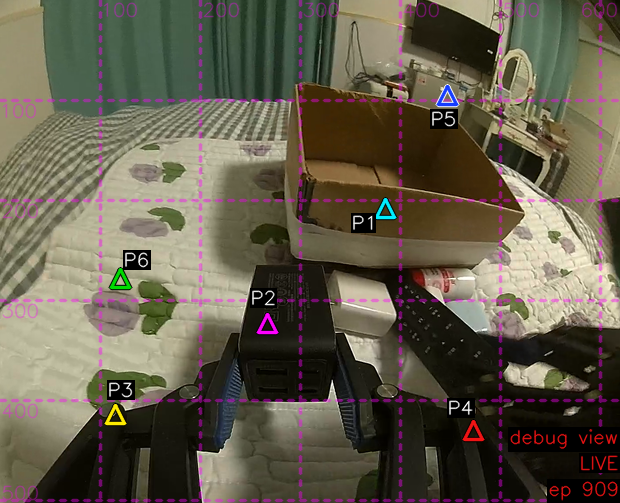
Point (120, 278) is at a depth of 17.3 centimeters.
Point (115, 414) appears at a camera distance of 5.3 centimeters.
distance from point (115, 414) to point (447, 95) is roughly 207.2 centimeters
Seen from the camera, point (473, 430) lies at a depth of 5.3 centimeters.
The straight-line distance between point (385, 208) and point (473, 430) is 15.1 centimeters.
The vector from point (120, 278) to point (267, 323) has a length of 14.7 centimeters.
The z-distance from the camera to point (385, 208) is 18.3 centimeters.
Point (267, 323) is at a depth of 10.5 centimeters.
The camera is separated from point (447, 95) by 147.1 centimeters.
